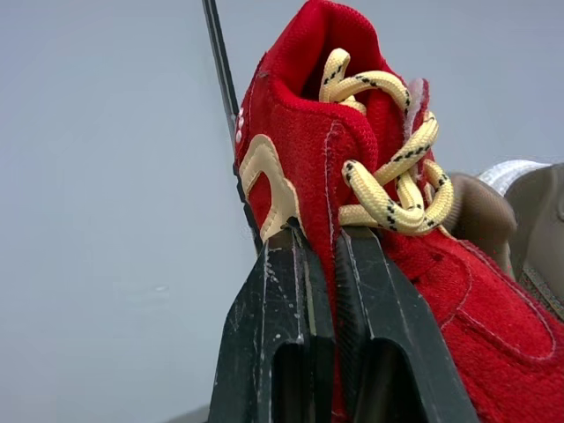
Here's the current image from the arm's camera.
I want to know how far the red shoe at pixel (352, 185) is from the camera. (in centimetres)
About 7.9 cm.

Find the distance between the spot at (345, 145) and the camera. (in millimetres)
The camera is 82 mm from the spot at (345, 145).

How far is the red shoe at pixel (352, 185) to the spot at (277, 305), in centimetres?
Around 3.2 cm.

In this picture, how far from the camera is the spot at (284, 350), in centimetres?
Close to 6.0 cm.

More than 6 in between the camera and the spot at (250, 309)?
no

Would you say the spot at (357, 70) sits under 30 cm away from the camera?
yes

